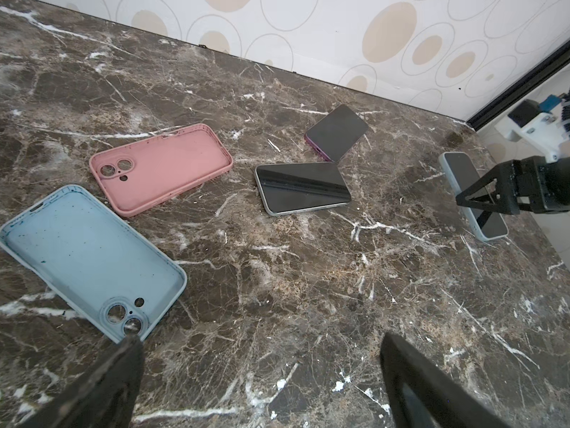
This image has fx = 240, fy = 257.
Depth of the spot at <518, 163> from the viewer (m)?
0.350

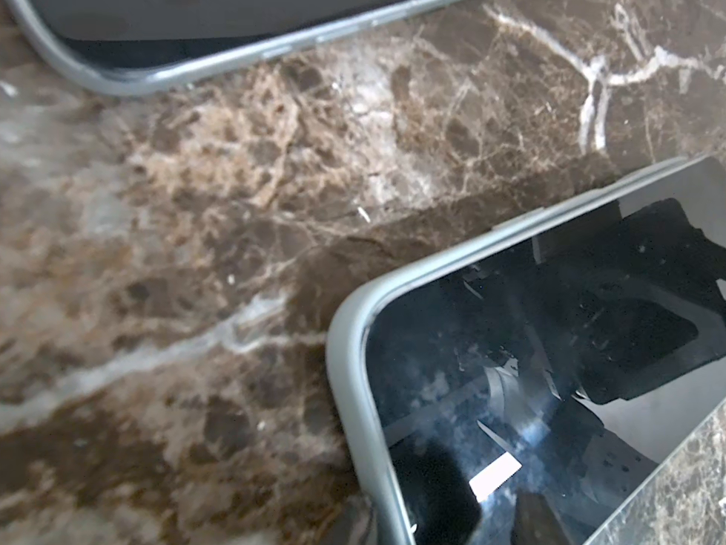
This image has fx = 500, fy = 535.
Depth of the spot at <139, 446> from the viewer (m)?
0.087

